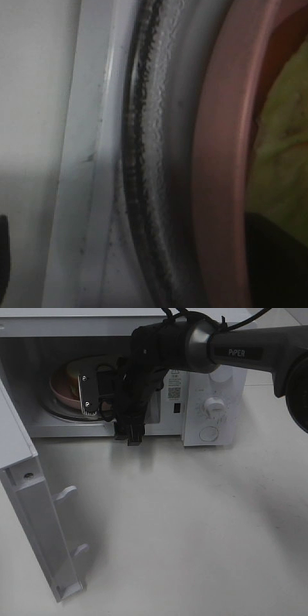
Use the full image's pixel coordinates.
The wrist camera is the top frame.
What depth does the camera see the sandwich at pixel [300, 118] at?
[A] 27.2 centimeters
[B] 13.3 centimeters
Answer:
B
Is the sandwich at pixel [300, 118] positioned to the left or right of the gripper in this frame?
[A] left
[B] right
Answer:
B
What's the vertical misalignment between the gripper heading and the sandwich at pixel [300, 118], seen in the wrist cam?
[A] down: 3.2 centimeters
[B] up: 3.2 centimeters
Answer:
B
